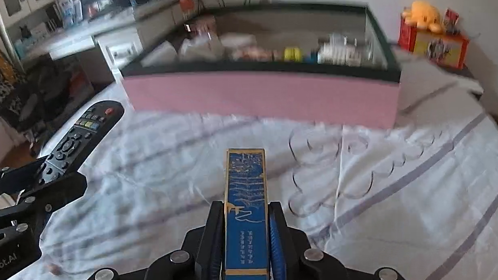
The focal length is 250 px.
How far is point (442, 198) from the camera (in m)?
0.13
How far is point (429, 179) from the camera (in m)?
0.14
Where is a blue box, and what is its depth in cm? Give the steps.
Location: (245, 226)
Edges: (225, 227), (268, 227)
Size in pixels = 268 - 225 = 43 px
True size ≈ 1.8 cm
Distance from the camera = focal length × true size / size in pixels = 250 × 1.8 / 43 = 10.5 cm
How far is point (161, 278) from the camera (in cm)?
6.4
